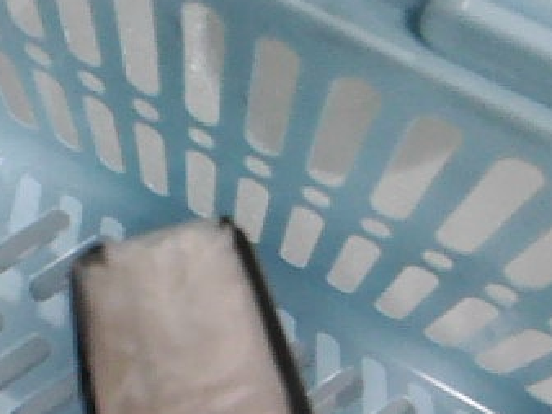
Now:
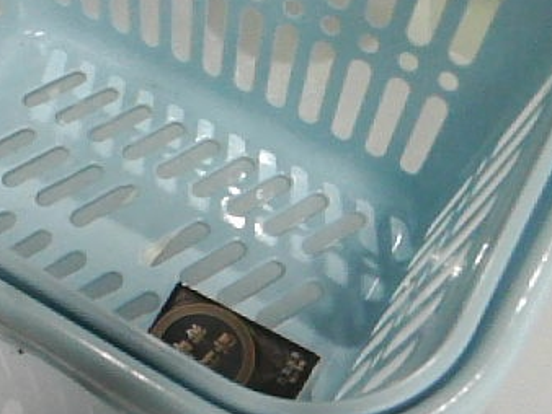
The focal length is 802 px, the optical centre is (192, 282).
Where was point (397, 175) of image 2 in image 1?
[520, 395]
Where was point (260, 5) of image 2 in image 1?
[324, 210]
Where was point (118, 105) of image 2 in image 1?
hidden
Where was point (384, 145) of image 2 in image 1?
[505, 369]
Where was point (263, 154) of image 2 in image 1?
[322, 338]
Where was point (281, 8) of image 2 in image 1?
[359, 222]
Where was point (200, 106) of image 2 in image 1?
hidden
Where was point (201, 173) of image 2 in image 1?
hidden
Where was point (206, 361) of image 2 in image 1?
out of view
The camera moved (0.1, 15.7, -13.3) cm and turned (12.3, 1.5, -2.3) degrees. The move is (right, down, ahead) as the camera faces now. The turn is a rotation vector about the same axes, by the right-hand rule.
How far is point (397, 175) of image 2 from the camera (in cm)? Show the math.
Match in image 1: (520, 395)
Lens distortion: small
Without the rotation = (520, 395) rotated by (-12.3, -1.5, 2.3) degrees = (505, 590)
Parallax in y = 590 − 175 = 415 px
Pixels from centre = 590 − 282 = 308 px
Depth = (focal length × move down − pixels from centre × move ahead) / parallax = (802 × 15.7 − 308 × (-13.3)) / 415 = (12591.4 − (-4096.4)) / 415 = 16687.8 / 415 = 40.2 cm
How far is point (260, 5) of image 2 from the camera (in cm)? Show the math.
Match in image 1: (324, 210)
Lens distortion: small
Without the rotation = (324, 210) rotated by (-12.3, -1.5, 2.3) degrees = (302, 388)
Parallax in y = 388 − 5 = 383 px
Pixels from centre = 388 − 282 = 106 px
Depth = (focal length × move down − pixels from centre × move ahead) / parallax = (802 × 15.7 − 106 × (-13.3)) / 383 = (12591.4 − (-1409.8)) / 383 = 14001.2 / 383 = 36.6 cm
